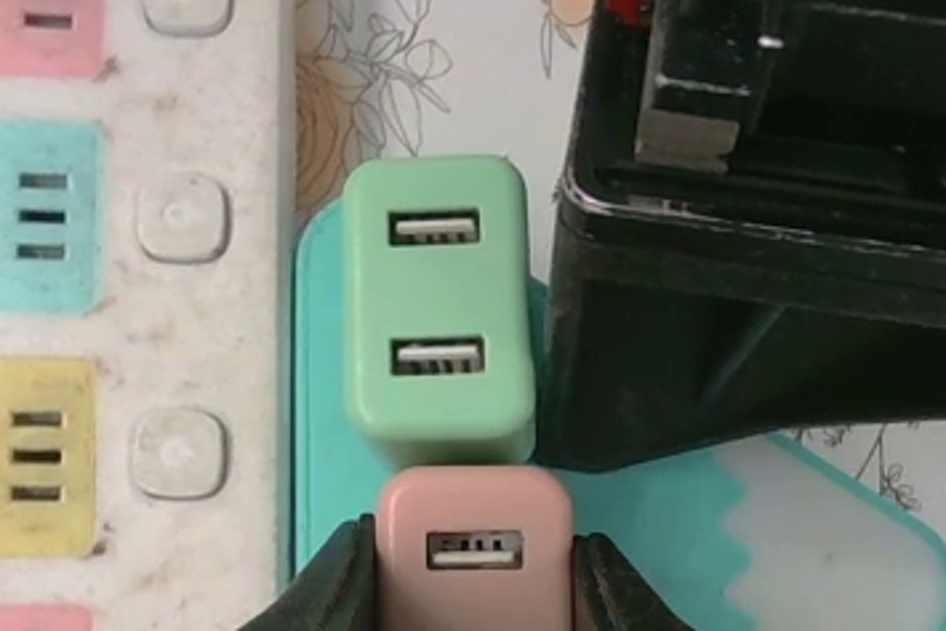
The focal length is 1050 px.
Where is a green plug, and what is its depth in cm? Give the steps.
Position in the image: (438, 304)
Edge pixels: (429, 157), (442, 463)
Apparent span = √((442 − 429)² + (463 − 157)²) = 306 px
Actual span ≈ 4.1 cm
Depth = focal length × actual span / apparent span = 1050 × 4.1 / 306 = 14.1 cm
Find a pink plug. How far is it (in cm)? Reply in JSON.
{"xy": [473, 627], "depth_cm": 13.3}
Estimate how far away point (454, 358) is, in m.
0.137
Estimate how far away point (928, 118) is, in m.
0.108
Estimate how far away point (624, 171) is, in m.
0.104
